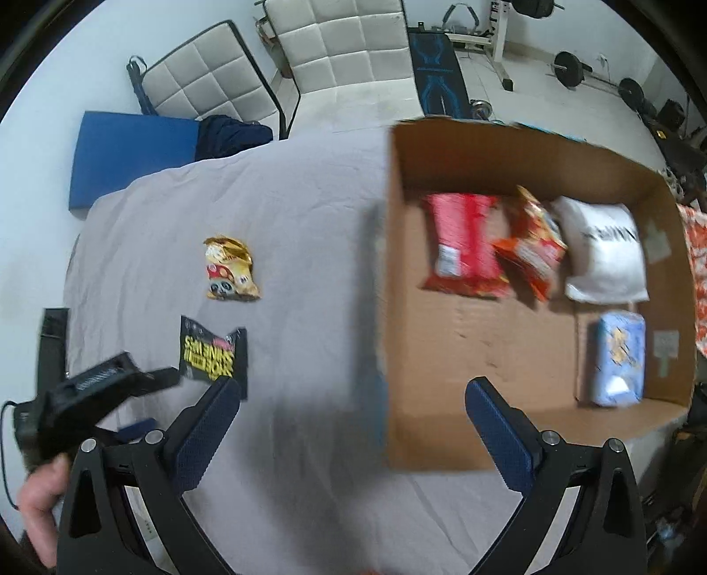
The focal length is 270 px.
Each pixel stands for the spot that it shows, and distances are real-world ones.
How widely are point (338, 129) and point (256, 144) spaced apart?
0.850ft

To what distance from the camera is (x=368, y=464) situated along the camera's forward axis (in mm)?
248

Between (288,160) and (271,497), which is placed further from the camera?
(288,160)

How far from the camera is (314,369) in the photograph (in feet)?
0.908

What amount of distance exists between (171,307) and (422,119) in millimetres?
382

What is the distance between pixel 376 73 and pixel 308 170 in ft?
2.256

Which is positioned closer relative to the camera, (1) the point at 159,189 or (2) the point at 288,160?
(2) the point at 288,160

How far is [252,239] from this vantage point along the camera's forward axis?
31.6 cm

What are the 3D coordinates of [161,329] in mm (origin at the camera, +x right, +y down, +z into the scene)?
(-279, 44, 328)

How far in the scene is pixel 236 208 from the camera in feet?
1.078

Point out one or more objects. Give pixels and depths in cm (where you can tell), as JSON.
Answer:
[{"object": "red packet", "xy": [462, 243], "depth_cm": 23.1}, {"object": "orange patterned cloth", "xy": [696, 274]}, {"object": "white pack", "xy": [606, 252]}, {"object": "yellow bag", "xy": [230, 270], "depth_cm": 27.9}, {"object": "black packet", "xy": [214, 354], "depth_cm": 28.6}, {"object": "blue mat", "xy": [128, 151]}]

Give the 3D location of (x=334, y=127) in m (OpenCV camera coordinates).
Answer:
(-0.052, -0.508, 0.690)

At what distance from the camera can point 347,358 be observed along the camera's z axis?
10.68 inches

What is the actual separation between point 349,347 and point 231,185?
0.911 feet

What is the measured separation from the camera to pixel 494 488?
0.215 meters

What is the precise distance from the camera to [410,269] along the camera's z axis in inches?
10.60

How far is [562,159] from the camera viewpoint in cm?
17.6

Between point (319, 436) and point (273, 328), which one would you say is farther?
point (273, 328)
